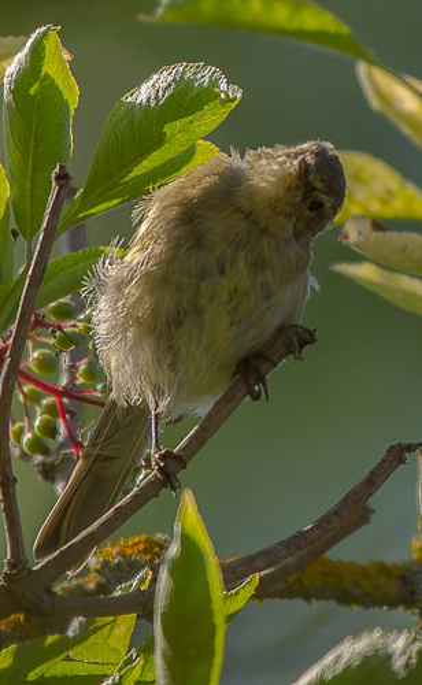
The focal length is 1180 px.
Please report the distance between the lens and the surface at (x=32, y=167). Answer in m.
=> 0.203 metres or so.
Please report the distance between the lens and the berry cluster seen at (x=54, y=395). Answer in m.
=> 0.250 metres or so.
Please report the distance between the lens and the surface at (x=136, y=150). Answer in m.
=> 0.205 metres or so.
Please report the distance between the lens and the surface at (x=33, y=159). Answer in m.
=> 0.203 metres or so.
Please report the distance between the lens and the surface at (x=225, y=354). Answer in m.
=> 0.299 metres or so.
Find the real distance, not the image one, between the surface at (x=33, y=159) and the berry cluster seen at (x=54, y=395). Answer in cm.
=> Best guess: 6.4 centimetres.
